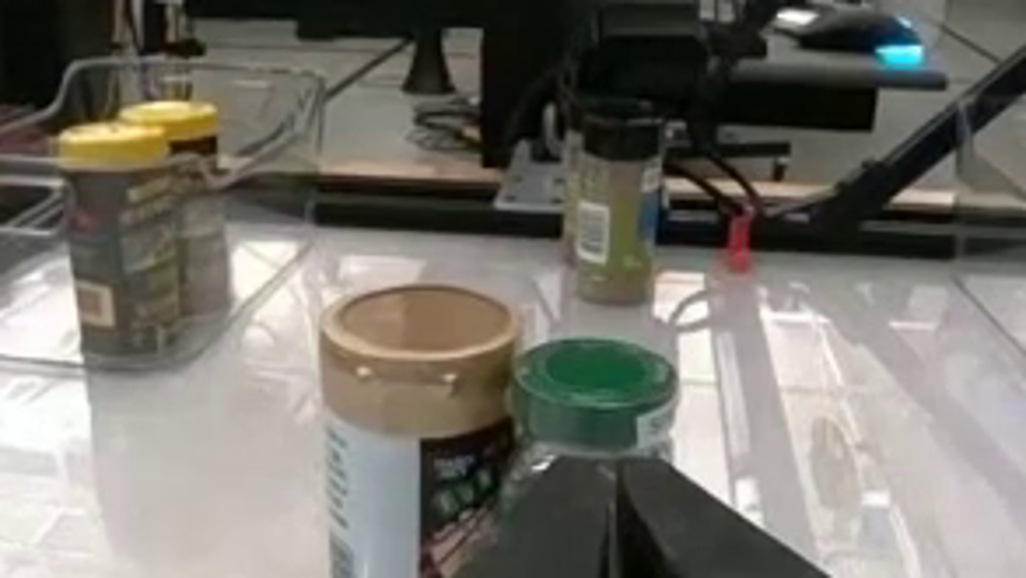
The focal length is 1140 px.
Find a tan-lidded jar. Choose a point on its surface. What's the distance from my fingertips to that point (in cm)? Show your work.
Where the fingertips would meet: at (612, 507), depth: about 11.0 cm
Tan-lidded jar: at (414, 341), depth: about 32.0 cm
Ahead = object depth - fingertip depth = 32.0 - 11.0 = 21.0 cm
Right of the fingertips: about -3.6 cm
Down from the fingertips: about -1.0 cm
Straight-line distance = sqrt(ahead^2 + right^2 + down^2) = sqrt(21.0^2 + (-3.6)^2 + (-1.0)^2) = 21.3 cm
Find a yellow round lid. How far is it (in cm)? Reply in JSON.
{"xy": [183, 117], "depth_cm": 57.1}
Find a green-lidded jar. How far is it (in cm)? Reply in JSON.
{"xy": [593, 383], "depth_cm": 29.0}
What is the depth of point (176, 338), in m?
0.570
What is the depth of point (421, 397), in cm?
30.0
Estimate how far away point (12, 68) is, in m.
3.753
